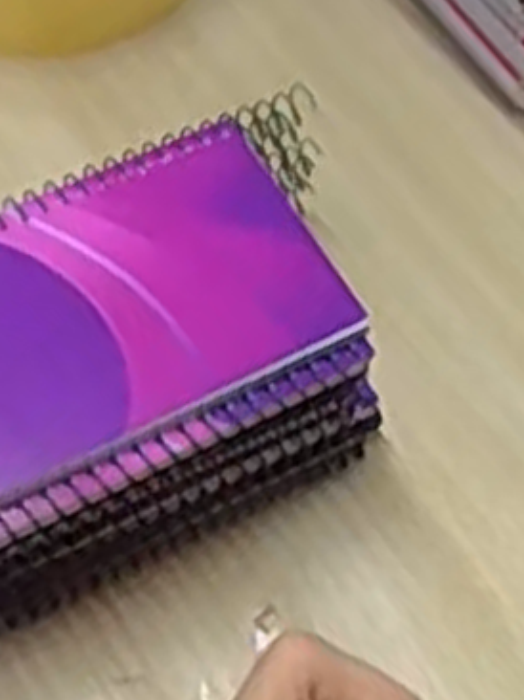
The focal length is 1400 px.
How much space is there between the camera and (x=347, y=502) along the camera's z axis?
1.416 feet

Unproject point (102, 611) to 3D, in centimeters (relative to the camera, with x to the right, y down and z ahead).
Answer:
(-4.5, 7.4, 41.3)

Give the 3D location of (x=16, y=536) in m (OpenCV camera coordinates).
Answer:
(-0.060, 0.045, 0.356)

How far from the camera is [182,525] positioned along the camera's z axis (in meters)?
0.419

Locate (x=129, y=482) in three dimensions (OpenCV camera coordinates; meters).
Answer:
(-0.033, 0.033, 0.363)

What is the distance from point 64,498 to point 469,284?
0.182 metres

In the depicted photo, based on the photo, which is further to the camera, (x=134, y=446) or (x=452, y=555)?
(x=452, y=555)

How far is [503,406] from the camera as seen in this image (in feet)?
1.493

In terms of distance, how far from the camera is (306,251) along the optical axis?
39.0cm

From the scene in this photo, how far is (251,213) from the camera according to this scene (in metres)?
0.396

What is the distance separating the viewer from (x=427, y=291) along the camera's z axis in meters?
0.474

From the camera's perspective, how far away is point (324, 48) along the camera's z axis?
1.753 feet

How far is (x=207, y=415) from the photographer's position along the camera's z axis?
36.8cm

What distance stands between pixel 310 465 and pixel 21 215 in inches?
4.53

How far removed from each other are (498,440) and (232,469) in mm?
94

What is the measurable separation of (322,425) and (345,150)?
129mm

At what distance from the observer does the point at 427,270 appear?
0.479 m

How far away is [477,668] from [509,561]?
0.114 feet

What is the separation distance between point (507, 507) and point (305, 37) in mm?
205
